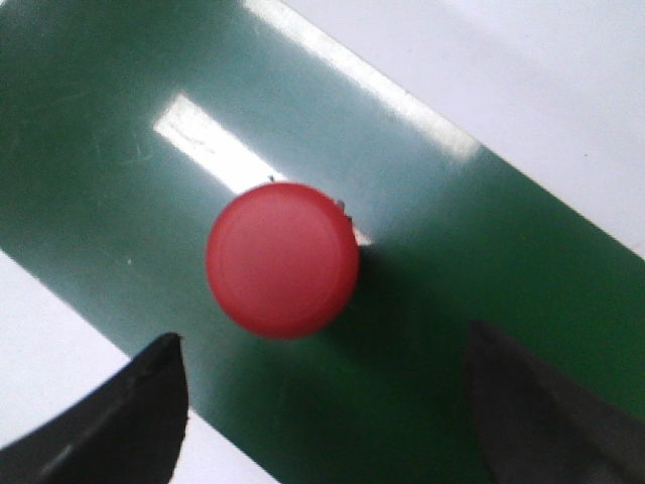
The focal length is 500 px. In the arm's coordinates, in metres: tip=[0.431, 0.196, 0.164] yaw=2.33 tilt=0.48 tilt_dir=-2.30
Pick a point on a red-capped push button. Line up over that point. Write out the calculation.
Red-capped push button: pixel (280, 249)
Going straight down, the gripper lands at: (338, 336)
Error right in the picture ≈ -0.010 m
Error up in the picture ≈ 0.027 m
Picture right, in the arm's axes = (cos(yaw), sin(yaw)) = (cos(2.33), sin(2.33)) = (-0.688, 0.725)
Picture up, in the arm's axes = (-sin(yaw), cos(yaw)) = (-0.725, -0.688)
Move = error right × picture right + error up × picture up = -0.010 × (-0.688, 0.725) + 0.027 × (-0.725, -0.688) = (-0.013, -0.026) m
New position = tip + move = (0.431, 0.196) + (-0.013, -0.026) = (0.418, 0.170) m
Length of the move = √((-0.013)² + (-0.026)²) = 0.029 m
Lined up before moving (within 0.02 m)? 0.029 ≥ 0.02, so no
